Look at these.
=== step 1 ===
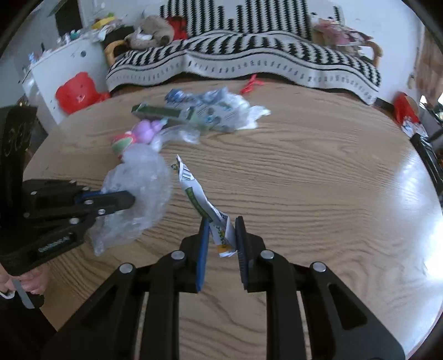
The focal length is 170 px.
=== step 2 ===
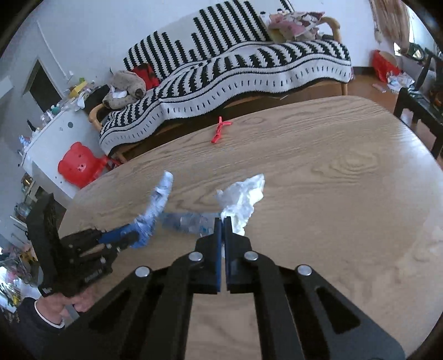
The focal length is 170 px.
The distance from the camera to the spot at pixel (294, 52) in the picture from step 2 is 57 cm.
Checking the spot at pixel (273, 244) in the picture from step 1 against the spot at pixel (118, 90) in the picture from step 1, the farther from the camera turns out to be the spot at pixel (118, 90) in the picture from step 1.
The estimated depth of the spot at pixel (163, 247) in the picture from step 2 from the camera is 23 cm.
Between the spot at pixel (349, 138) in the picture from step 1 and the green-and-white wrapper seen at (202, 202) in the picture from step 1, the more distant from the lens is the spot at pixel (349, 138) in the picture from step 1.
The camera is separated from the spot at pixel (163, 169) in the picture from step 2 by 36 cm.
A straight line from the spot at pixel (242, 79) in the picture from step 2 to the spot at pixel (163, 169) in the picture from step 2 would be 59 cm long.
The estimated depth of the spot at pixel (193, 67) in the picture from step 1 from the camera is 68 cm.
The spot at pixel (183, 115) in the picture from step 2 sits 81 cm from the camera.
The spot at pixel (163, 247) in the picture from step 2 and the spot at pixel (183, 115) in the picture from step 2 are 73 cm apart.
